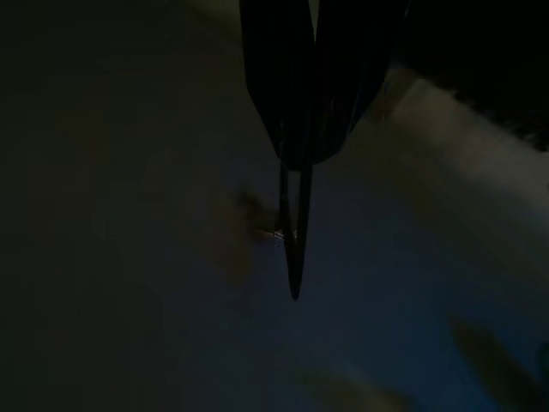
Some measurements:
sensor-to-spot at pixel (329,141) distance: 8.6 cm
distance camera to the spot at pixel (355,106): 7.6 cm
distance from camera to the spot at pixel (281,126): 8.3 cm
